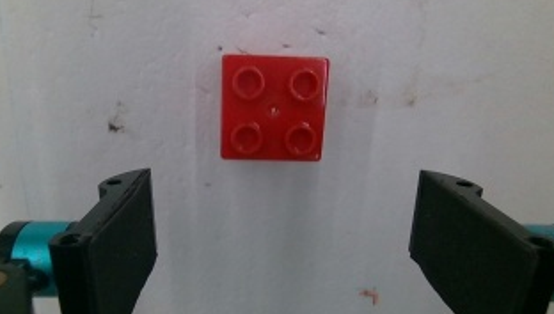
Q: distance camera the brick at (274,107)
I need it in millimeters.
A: 112 mm
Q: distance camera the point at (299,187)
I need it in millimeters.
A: 162 mm
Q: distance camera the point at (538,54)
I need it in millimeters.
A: 163 mm
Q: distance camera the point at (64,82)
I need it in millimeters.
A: 142 mm
